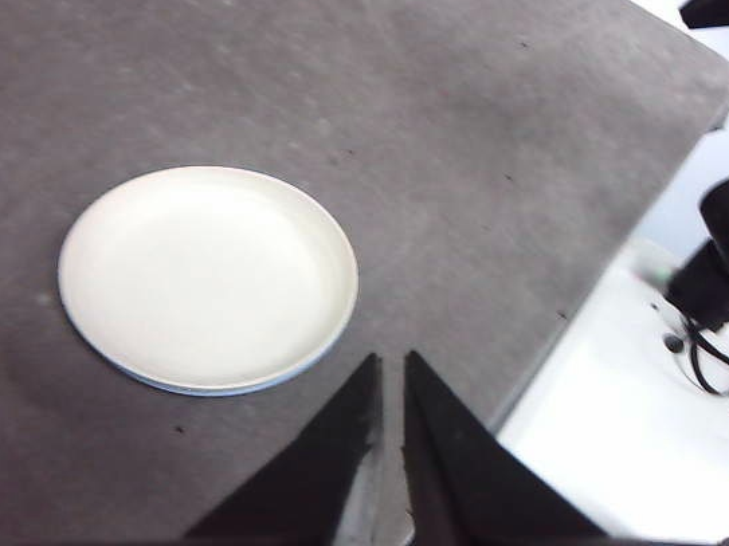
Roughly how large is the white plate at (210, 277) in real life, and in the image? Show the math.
Real size: about 21.1 cm
Edge pixels: (59, 281), (357, 281)
Size in the image = 357 - 59 = 298 px
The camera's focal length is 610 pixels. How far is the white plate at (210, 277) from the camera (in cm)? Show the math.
Depth = focal length * real size / size in the image = 610 * 21.1 / 298 = 43.2 cm
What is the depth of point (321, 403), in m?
0.431
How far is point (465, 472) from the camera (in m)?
0.078
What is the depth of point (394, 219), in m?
0.555
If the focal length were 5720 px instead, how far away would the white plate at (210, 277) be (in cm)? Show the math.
Depth = focal length * real size / size in the image = 5720 * 21.1 / 298 = 405.0 cm
